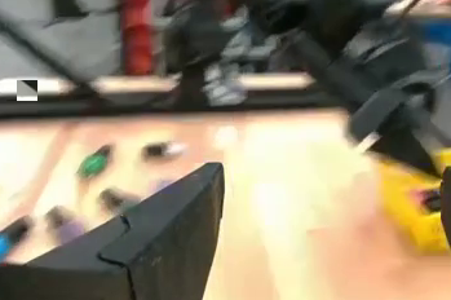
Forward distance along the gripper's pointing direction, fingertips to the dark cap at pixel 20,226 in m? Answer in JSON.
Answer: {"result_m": 0.236}
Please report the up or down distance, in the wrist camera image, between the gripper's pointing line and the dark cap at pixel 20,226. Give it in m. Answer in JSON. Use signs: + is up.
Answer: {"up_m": -0.193}
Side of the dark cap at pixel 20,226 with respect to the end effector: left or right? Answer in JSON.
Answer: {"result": "left"}
